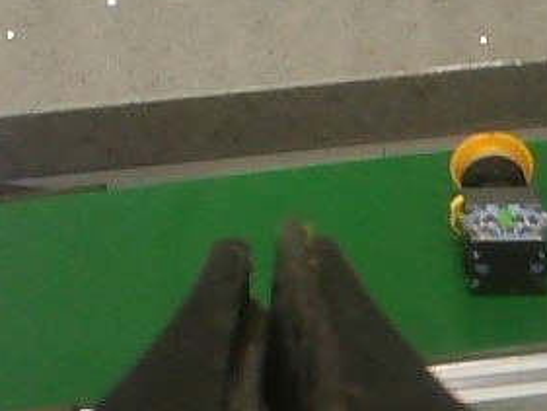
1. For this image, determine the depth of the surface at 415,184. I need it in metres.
0.483
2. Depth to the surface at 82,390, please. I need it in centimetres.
38.5
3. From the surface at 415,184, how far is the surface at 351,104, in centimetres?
7.7
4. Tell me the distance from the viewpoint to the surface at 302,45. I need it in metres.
0.571
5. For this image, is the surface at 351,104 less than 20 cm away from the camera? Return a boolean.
false
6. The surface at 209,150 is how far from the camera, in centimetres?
54.8
